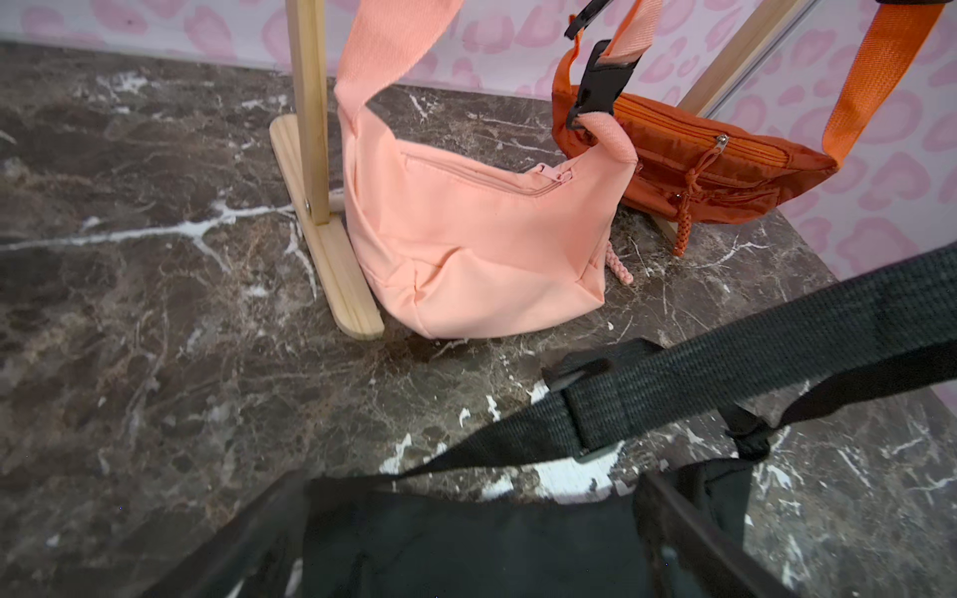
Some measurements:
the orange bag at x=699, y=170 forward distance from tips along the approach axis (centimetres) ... 34.2
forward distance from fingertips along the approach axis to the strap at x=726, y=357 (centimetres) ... 3.3
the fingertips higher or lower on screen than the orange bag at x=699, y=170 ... lower
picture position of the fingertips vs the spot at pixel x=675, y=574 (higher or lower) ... higher
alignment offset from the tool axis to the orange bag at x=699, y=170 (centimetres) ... right 26.6; up 3.7
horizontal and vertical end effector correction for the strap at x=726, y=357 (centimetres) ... right 9.1; up 1.8
